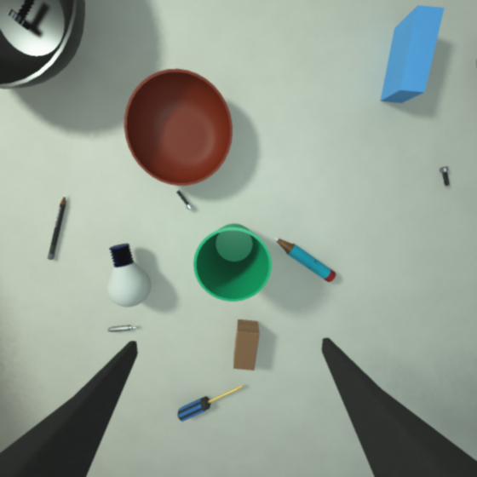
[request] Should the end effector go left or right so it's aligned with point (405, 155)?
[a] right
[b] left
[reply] [a] right
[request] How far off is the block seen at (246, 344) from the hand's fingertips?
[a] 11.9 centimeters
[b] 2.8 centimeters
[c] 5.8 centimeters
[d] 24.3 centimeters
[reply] [d] 24.3 centimeters
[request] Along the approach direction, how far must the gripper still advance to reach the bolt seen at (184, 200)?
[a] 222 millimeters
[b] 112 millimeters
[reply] [a] 222 millimeters
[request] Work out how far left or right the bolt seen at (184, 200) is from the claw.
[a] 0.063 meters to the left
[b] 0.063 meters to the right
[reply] [a] 0.063 meters to the left
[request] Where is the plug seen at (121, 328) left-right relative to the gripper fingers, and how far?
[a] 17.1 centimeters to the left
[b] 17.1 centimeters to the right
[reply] [a] 17.1 centimeters to the left
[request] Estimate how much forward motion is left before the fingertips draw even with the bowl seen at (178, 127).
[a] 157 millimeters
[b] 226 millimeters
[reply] [b] 226 millimeters
